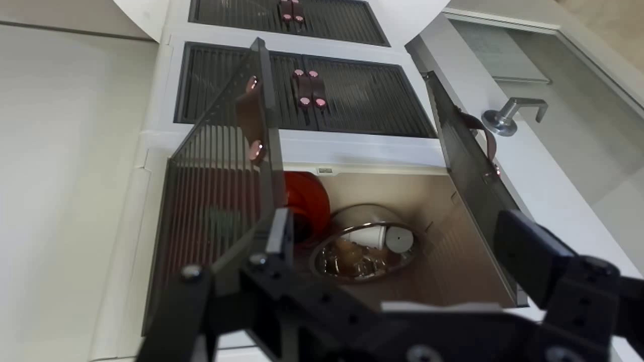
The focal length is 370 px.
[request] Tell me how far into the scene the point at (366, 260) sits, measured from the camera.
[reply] 59.8 centimeters from the camera.
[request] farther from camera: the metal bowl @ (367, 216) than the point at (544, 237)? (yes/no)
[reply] Yes
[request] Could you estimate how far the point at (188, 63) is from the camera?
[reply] Its depth is about 58.6 centimeters.
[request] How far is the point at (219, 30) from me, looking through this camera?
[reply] Roughly 65.5 centimeters from the viewpoint.
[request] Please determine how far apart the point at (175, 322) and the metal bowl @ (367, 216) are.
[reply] That's roughly 50.3 centimeters.
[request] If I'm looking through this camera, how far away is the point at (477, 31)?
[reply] 138.3 centimeters from the camera.
